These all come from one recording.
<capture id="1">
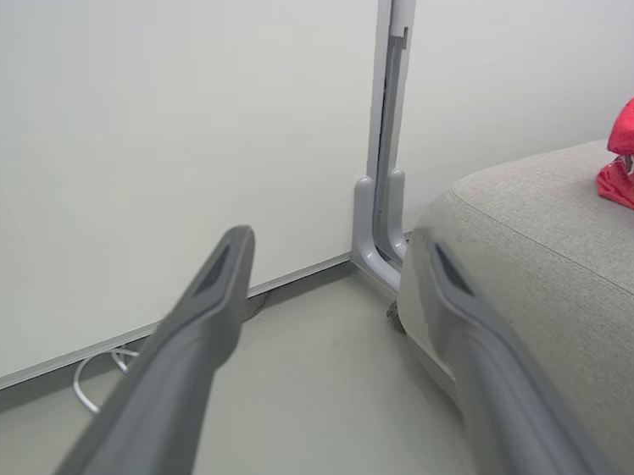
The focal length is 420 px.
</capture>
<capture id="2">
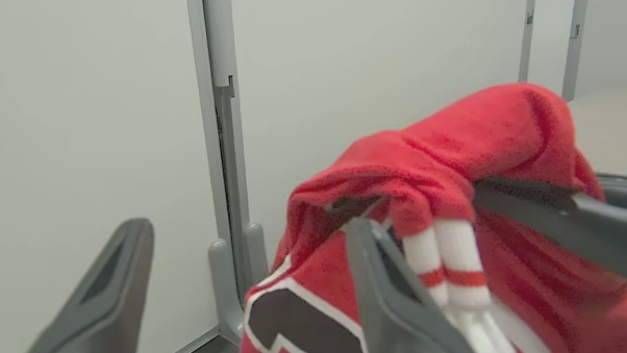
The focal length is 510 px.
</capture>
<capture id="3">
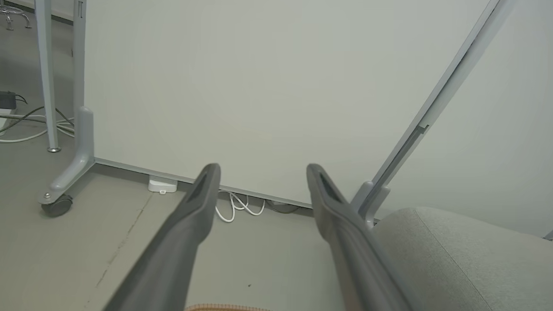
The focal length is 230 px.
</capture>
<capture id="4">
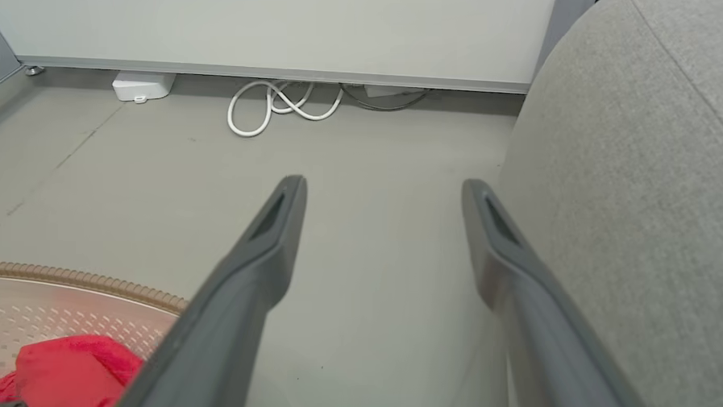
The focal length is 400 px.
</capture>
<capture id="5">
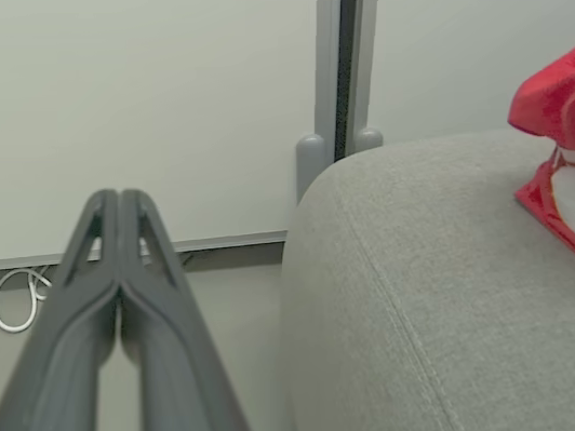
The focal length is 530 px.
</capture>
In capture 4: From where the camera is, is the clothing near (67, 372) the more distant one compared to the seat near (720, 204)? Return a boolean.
True
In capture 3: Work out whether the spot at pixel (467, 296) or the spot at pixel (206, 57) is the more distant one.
The spot at pixel (206, 57).
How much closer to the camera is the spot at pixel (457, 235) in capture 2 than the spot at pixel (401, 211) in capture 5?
32.3 centimetres.
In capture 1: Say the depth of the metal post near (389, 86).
About 70.9 centimetres.
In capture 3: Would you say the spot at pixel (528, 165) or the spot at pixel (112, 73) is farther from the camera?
The spot at pixel (528, 165).
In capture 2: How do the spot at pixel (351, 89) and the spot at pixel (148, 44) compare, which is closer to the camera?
The spot at pixel (148, 44).
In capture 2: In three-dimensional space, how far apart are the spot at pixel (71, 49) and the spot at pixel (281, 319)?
About 57.3 centimetres.
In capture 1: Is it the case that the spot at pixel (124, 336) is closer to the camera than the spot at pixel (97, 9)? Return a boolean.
False
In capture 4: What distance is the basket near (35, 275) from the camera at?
About 32.3 centimetres.
